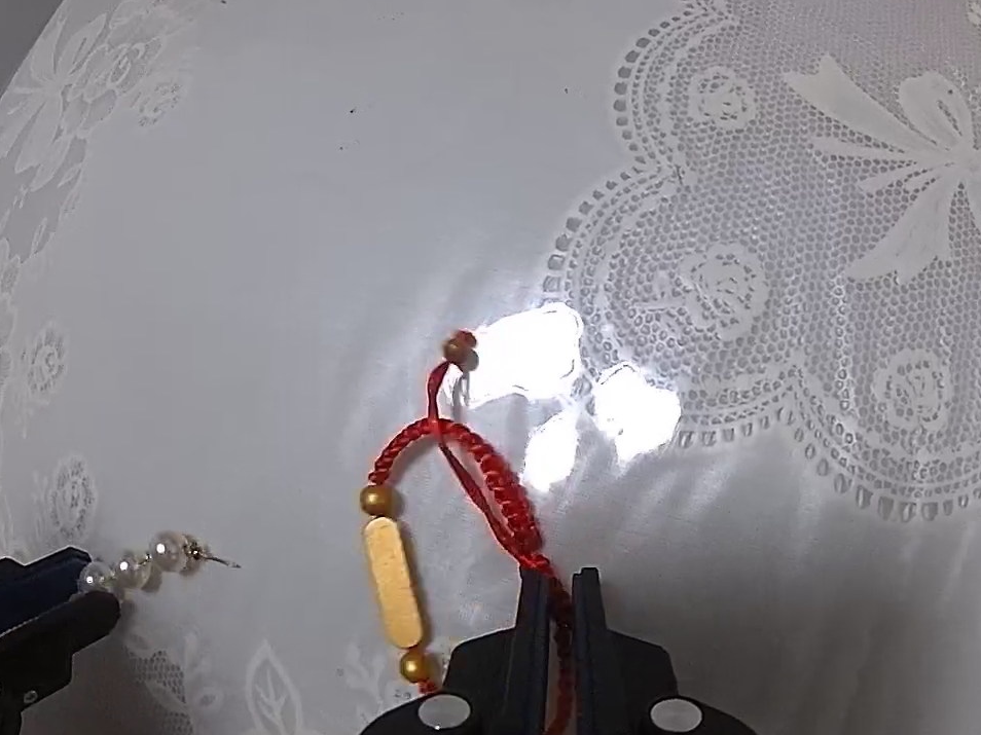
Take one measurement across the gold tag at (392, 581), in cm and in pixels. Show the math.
True span ≈ 3.0 cm
Endpoints: (377, 517), (409, 648)
Span in the image = √((409 - 377)² + (648 - 517)²) = 135 px
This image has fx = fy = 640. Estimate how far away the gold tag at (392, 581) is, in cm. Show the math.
Depth = focal length · true span / span in the image = 640 · 3.0 / 135 = 14.2 cm
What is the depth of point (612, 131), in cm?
14.7
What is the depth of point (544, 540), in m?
0.135
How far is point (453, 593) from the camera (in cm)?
13.6
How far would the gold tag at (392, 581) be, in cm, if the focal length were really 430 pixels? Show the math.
Depth = focal length · true span / span in the image = 430 · 3.0 / 135 = 9.6 cm
